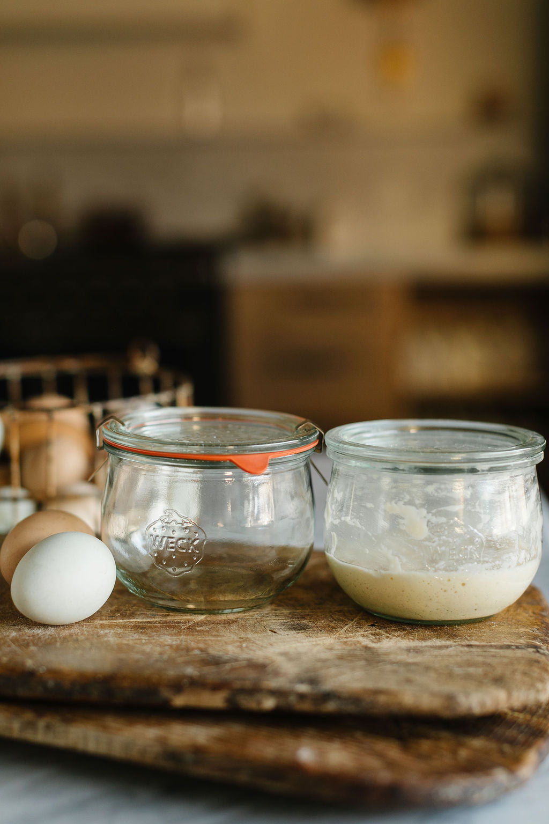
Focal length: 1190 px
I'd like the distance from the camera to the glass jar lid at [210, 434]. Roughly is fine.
631 mm
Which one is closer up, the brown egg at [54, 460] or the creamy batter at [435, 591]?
The creamy batter
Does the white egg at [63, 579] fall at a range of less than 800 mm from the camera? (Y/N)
Y
